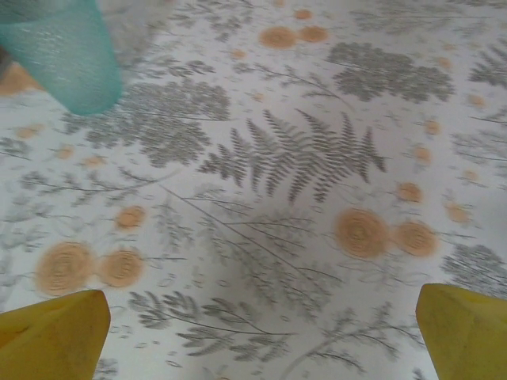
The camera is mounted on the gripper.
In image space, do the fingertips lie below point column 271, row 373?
No
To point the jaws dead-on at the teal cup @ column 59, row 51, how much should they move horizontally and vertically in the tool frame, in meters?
Left: 0.145 m, up: 0.066 m
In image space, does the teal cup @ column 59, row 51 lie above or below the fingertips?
Above
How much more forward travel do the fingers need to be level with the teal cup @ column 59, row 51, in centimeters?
Approximately 17.4 cm
